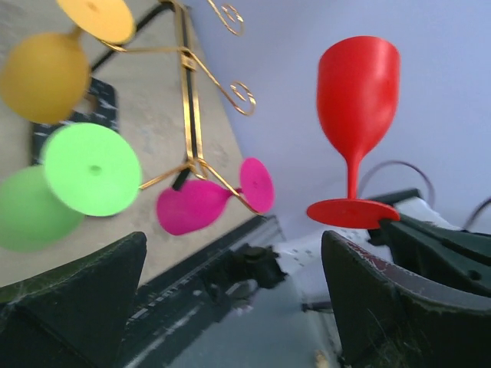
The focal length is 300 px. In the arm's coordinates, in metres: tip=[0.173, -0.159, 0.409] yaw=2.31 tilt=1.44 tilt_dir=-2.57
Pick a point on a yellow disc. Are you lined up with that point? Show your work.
Yellow disc: pixel (108, 19)
Where the gripper would land if it went straight down: left of the image
Offset right in the image ≈ -0.056 m, after correcting for the viewing angle (in raw pixels, the point is right of the landing spot)
Offset up in the image ≈ 0.225 m
Image right, in the arm's axes = (cos(yaw), sin(yaw)) = (cos(2.31), sin(2.31)) = (-0.674, 0.739)
Image up, in the arm's axes = (-sin(yaw), cos(yaw)) = (-0.739, -0.674)
Move = offset right × image right + offset up × image up = -0.056 × (-0.674, 0.739) + 0.225 × (-0.739, -0.674) = (-0.129, -0.193) m
Goal = tip + move = (0.173, -0.159) + (-0.129, -0.193) = (0.044, -0.352) m
Length of the move = √((-0.129)² + (-0.193)²) = 0.232 m
Lined up (within 0.02 m)? 0.232 ≥ 0.02, so no
